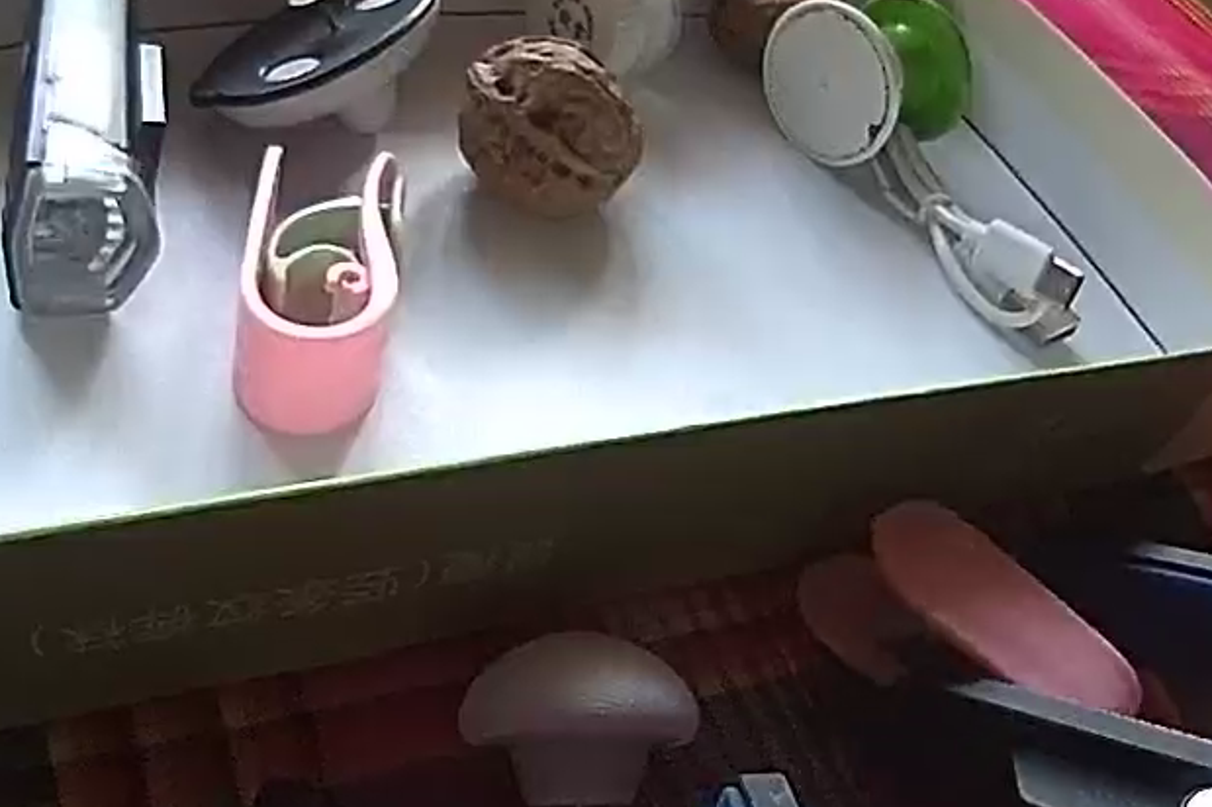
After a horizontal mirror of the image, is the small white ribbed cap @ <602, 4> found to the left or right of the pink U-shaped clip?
Left
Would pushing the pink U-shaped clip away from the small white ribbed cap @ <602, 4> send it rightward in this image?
No
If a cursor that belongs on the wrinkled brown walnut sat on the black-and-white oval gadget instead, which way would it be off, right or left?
Left
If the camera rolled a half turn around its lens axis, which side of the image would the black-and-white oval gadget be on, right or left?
Right
